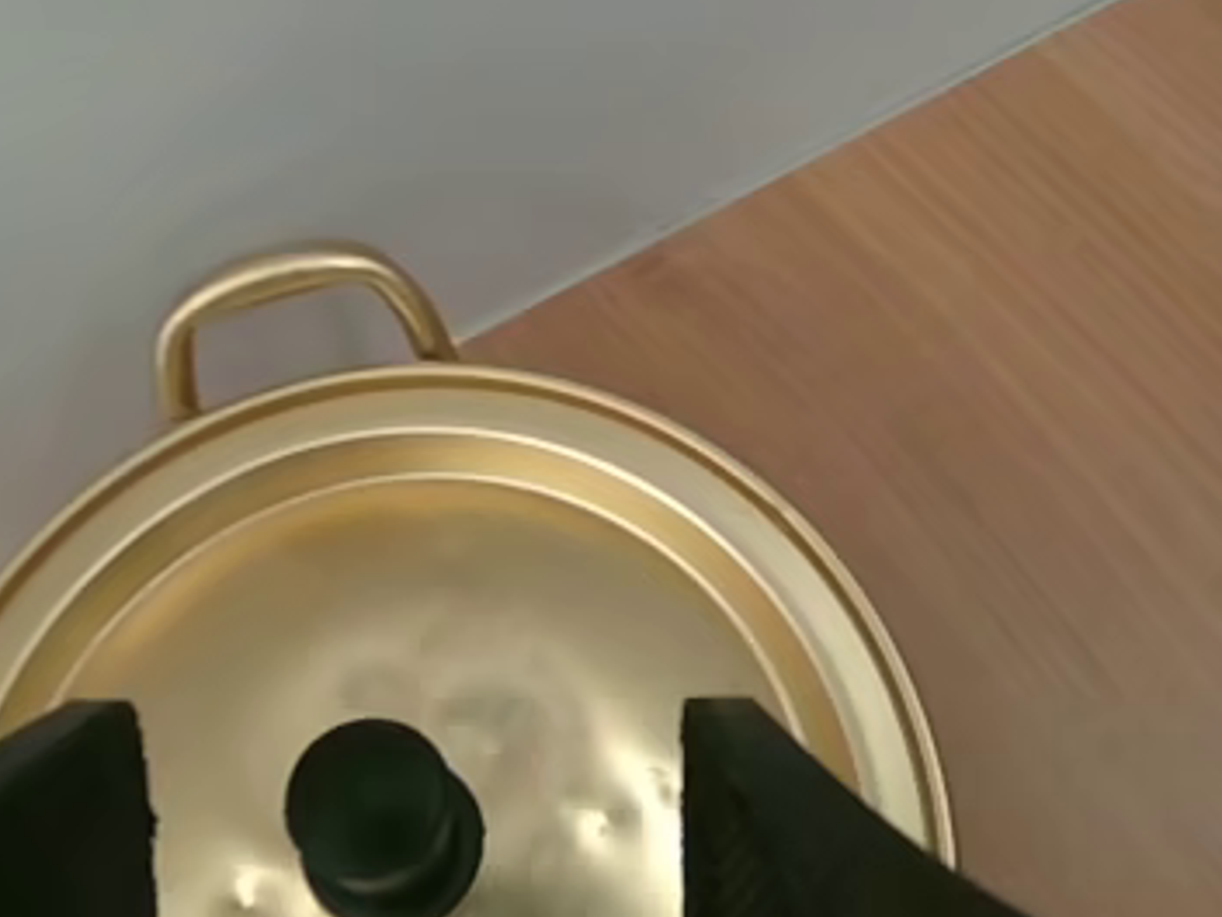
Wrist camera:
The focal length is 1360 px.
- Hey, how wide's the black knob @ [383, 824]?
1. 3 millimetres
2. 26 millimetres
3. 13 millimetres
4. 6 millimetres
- 2.
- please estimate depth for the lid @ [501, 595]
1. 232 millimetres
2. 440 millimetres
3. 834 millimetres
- 1.
